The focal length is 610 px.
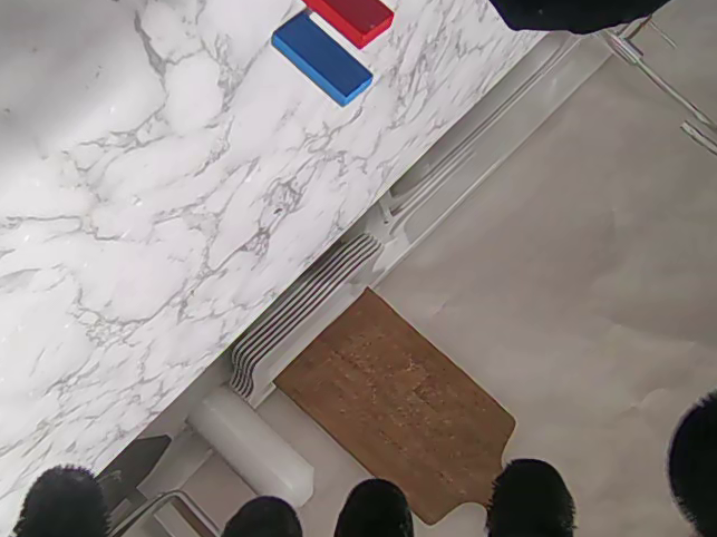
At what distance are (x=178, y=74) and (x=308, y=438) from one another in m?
0.567

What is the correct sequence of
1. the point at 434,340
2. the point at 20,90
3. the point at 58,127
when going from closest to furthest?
the point at 20,90 < the point at 58,127 < the point at 434,340

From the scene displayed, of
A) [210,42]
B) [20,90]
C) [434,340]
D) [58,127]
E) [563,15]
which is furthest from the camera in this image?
[434,340]

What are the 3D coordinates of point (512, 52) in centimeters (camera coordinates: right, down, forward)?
(17.0, -23.7, 69.5)

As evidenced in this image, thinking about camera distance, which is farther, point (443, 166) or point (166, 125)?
point (443, 166)

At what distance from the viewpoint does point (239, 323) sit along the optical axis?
1.945ft

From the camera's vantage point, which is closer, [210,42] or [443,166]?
[210,42]

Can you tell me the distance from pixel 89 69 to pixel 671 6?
38.02 inches

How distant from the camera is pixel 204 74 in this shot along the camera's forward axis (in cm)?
24.7

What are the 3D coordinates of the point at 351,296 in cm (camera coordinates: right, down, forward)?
(-0.8, 3.6, 73.7)

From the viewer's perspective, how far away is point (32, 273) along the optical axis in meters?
0.244

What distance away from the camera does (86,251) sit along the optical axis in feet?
0.879

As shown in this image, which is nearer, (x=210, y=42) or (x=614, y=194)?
(x=210, y=42)

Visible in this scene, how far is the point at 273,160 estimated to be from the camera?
1.191ft

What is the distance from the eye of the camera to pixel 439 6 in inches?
15.60

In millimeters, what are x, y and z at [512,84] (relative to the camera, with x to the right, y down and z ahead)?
(194, -231, 789)

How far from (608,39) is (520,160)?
0.723ft

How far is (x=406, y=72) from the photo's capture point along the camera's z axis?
1.445 ft

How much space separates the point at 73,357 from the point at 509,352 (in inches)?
21.94

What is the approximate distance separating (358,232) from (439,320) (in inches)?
6.19

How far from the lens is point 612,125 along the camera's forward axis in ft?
2.817

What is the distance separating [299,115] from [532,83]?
1.826 feet

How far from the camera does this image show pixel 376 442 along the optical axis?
0.729m
